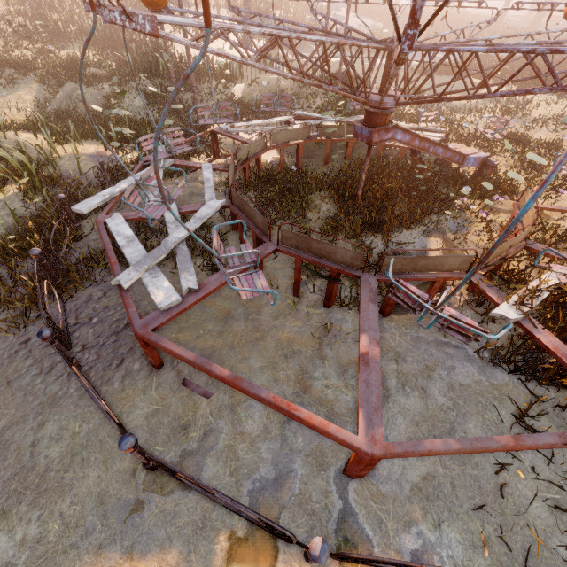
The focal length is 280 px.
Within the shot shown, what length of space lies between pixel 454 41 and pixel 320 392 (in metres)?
6.90

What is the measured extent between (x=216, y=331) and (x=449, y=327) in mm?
3792

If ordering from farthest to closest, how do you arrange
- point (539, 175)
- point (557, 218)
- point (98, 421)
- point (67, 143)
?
1. point (67, 143)
2. point (539, 175)
3. point (557, 218)
4. point (98, 421)

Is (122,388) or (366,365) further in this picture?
(122,388)

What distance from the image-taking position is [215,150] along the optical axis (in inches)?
408

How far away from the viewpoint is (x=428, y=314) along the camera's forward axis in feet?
17.0

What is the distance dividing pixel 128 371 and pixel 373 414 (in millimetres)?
3536

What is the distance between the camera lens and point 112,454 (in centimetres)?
354

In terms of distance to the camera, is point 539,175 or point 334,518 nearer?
point 334,518

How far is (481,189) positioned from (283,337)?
7.54m

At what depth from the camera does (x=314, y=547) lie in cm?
226

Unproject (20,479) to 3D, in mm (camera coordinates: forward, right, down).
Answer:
(3309, -3066, 2290)

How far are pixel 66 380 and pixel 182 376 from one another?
1652mm

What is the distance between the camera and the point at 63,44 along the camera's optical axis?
1831cm

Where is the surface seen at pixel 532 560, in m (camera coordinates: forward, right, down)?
(2.96, 2.59, 2.89)

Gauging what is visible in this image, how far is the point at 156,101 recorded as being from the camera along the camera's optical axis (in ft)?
44.7

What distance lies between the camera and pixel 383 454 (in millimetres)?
2830

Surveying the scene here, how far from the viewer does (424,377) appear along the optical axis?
4.25m

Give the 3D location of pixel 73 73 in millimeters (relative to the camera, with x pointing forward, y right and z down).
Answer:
(13492, -10014, -10014)

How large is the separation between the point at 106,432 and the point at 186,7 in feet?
121

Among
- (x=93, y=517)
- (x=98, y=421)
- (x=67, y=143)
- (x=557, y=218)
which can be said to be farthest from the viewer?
(x=67, y=143)

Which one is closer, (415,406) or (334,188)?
(415,406)

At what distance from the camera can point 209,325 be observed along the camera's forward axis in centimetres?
541
